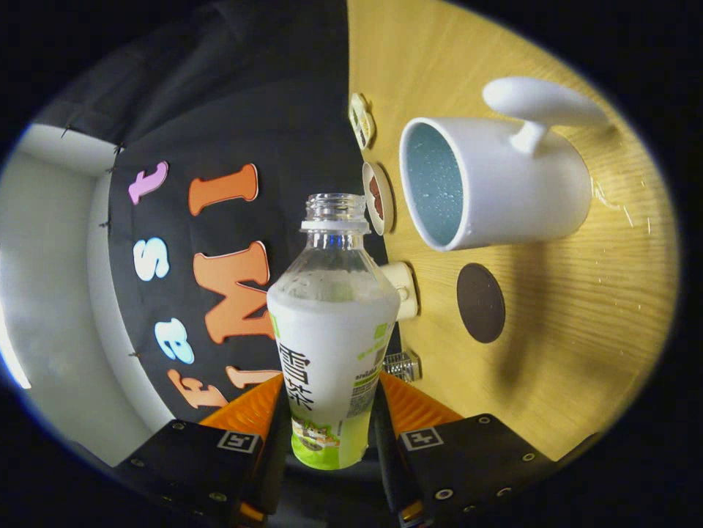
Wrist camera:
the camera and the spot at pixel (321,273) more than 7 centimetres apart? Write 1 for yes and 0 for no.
1
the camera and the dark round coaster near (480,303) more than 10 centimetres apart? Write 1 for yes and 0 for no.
1
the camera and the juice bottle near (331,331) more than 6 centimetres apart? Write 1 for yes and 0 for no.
1
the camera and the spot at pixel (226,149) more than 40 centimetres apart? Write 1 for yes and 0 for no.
1
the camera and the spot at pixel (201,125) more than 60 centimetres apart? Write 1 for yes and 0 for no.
1
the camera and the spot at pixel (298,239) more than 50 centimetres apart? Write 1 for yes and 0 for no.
1
